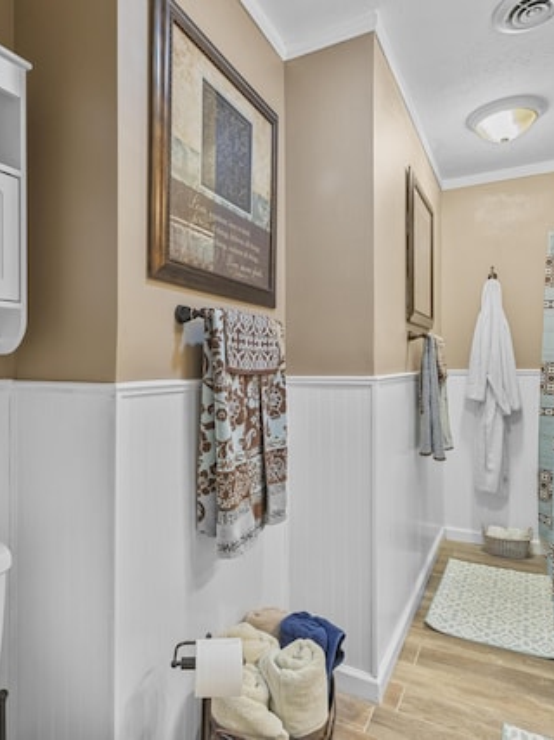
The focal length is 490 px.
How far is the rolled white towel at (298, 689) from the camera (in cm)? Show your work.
Opposite edges: (287, 645), (314, 733)
Physical size ≈ 24.0 cm
Size in the image = √((314 - 287)² + (733 - 645)²) = 92 px
Depth = focal length · physical size / size in the image = 490 · 24.0 / 92 = 127.8 cm
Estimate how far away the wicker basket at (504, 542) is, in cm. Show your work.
Opposite edges: (483, 540), (530, 545)
Physical size ≈ 29.8 cm
Size in the image = √((530 - 483)² + (545 - 540)²) = 47 px
Depth = focal length · physical size / size in the image = 490 · 29.8 / 47 = 310.7 cm
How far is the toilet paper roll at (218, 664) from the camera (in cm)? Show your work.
Opposite edges: (218, 637), (218, 697)
Physical size ≈ 14.2 cm
Size in the image = 697 - 637 = 60 px
Depth = focal length · physical size / size in the image = 490 · 14.2 / 60 = 116.0 cm
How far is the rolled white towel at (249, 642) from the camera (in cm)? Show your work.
Opposite edges: (215, 636), (278, 647)
Physical size ≈ 19.2 cm
Size in the image = √((278 - 215)² + (647 - 636)²) = 64 px
Depth = focal length · physical size / size in the image = 490 · 19.2 / 64 = 147.0 cm
